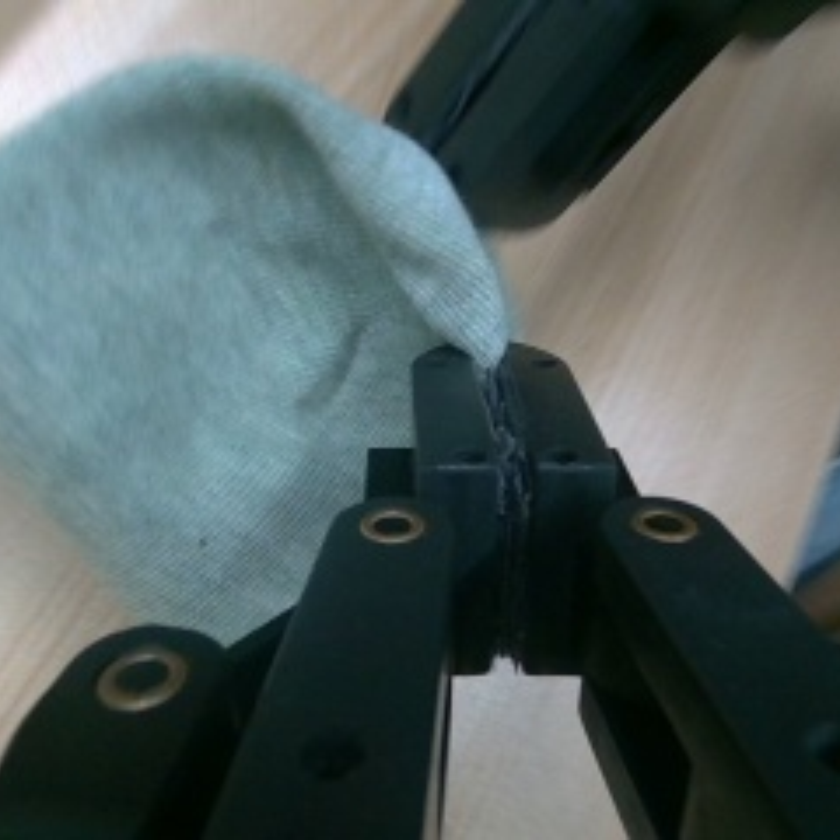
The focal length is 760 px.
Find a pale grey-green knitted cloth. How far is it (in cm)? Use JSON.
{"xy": [148, 306], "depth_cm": 9.6}
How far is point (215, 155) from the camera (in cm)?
9.4
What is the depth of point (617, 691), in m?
0.071
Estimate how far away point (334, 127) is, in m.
0.082
